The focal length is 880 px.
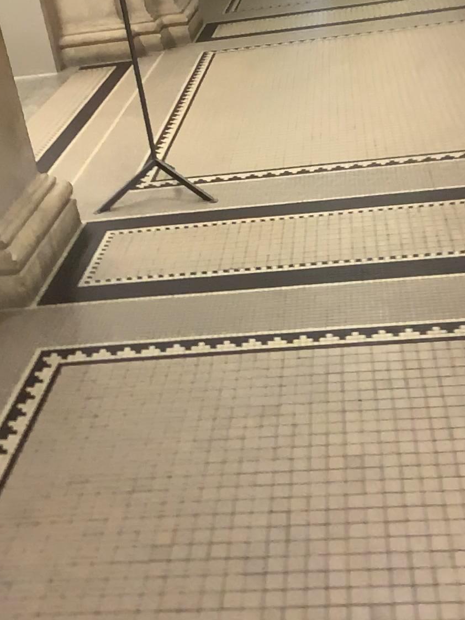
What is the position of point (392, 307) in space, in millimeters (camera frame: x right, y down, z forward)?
(495, -9, 2721)

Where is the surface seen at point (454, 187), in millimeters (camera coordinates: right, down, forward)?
(886, -487, 3458)

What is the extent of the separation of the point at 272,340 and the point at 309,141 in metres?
1.72

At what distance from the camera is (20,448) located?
2.44m

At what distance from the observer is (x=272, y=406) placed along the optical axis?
2.43m

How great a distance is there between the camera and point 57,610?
1.93m

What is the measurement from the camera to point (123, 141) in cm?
463

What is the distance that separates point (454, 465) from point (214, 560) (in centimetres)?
60

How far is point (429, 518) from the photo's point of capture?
6.45 ft

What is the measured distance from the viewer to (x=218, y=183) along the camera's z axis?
12.8ft

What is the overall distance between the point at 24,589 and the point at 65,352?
971 millimetres

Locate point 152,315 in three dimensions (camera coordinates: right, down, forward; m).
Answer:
(-0.27, 0.02, 2.98)

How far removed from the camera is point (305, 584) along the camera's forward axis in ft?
6.15

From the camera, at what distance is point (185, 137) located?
4.46 m

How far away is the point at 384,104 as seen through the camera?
4.42 metres

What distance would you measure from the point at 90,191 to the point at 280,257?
127 centimetres

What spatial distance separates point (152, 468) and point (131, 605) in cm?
43
